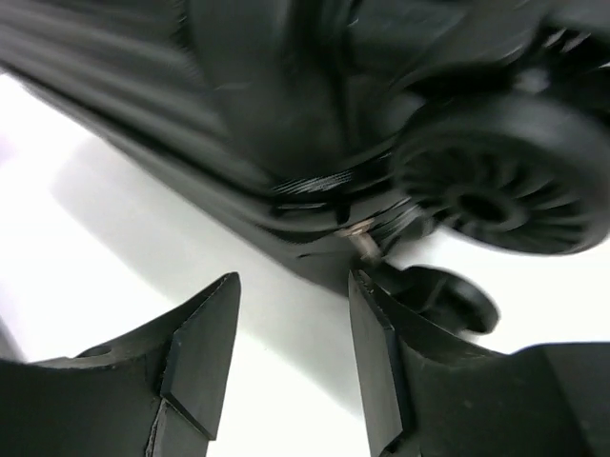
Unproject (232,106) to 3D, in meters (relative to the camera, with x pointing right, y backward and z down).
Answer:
(-0.019, -0.100, -0.032)

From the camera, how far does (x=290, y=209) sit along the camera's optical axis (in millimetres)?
135

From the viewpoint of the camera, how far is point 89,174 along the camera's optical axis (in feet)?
1.28

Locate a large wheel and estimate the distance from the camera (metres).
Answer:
(501,186), 0.076 metres

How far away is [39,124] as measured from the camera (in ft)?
1.50

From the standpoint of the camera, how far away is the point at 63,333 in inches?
11.68

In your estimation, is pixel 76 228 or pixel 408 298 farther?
pixel 76 228

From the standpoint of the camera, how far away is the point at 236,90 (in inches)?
3.73

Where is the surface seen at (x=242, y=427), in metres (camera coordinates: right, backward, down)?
(-0.038, -0.233, 0.125)

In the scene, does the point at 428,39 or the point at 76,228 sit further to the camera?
the point at 76,228

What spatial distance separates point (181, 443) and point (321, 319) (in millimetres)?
179

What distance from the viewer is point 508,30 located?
6.3 cm

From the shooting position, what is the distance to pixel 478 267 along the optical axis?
0.25 m

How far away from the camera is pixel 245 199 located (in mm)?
142

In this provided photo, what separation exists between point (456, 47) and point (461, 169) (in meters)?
0.02

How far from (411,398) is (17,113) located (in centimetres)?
59.0

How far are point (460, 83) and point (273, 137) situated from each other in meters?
0.05

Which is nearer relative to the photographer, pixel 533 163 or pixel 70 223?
pixel 533 163
